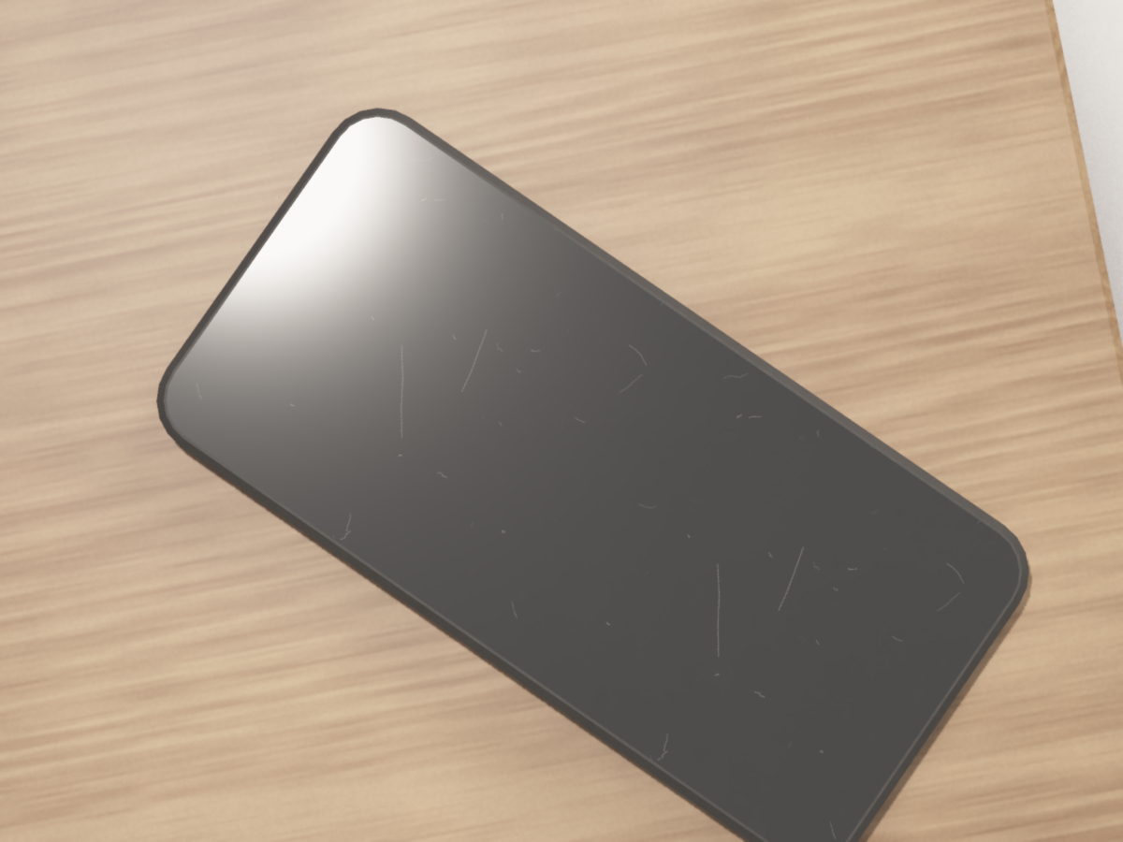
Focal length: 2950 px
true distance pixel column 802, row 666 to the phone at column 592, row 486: 49 mm
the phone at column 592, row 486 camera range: 529 mm
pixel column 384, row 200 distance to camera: 533 mm
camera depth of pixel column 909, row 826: 533 mm
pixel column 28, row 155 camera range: 541 mm
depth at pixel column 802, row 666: 527 mm
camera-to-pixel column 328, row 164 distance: 533 mm
